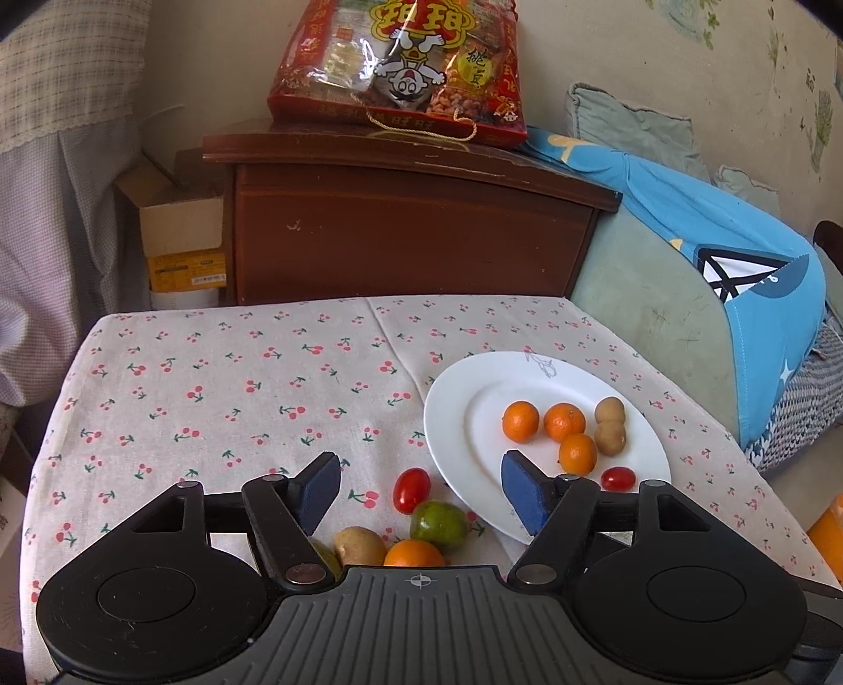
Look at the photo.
Input: Left or right: which way does the cherry-print cloth seen at (221, 398) travel to reach the red snack bag seen at (411, 65) in this shot?
Output: right
Input: If the cardboard box seen at (177, 212) were slid to the white plate seen at (467, 403), which way would it move in the image, down or up?
Output: down
Input: Answer farther or closer: relative to the camera, which way must the cherry-print cloth seen at (221, 398) move to reach the cardboard box seen at (177, 212)?
Output: farther
Input: For the cardboard box seen at (177, 212) to reach the orange seen at (522, 417), which vertical direction in the image does it need to move?
Output: down
Input: The orange seen at (522, 417) is where the cherry-print cloth seen at (221, 398) has to end up. Which way does it move, left or right?
Output: right
Input: Where the red snack bag seen at (411, 65) currently is, that's where the cardboard box seen at (177, 212) should go; what's the move in the camera's left/right, up/down and forward/back directions? Use cm. Count left and down and forward as positive.
Output: (-30.3, -22.3, 2.5)
Input: If the cherry-print cloth seen at (221, 398) were picked up and set down at the white plate seen at (467, 403), which way would it have moved across the image: left or right?
Output: right
Input: Moving the cherry-print cloth seen at (221, 398) toward the red snack bag seen at (411, 65): up or down, as seen in the picture?
Output: up
